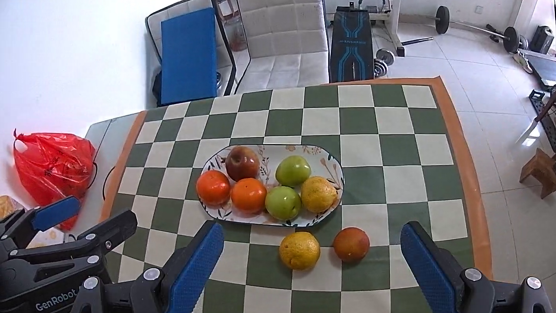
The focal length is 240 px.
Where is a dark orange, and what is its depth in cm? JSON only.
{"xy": [248, 194], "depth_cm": 38.2}
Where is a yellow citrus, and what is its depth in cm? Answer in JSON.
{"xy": [298, 247], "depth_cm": 32.8}
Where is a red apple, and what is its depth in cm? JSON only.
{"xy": [241, 162], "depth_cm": 40.6}
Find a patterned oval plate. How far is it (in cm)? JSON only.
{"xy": [322, 162], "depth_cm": 44.2}
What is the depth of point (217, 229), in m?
0.11
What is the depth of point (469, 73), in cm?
156.1
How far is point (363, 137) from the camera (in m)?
0.48
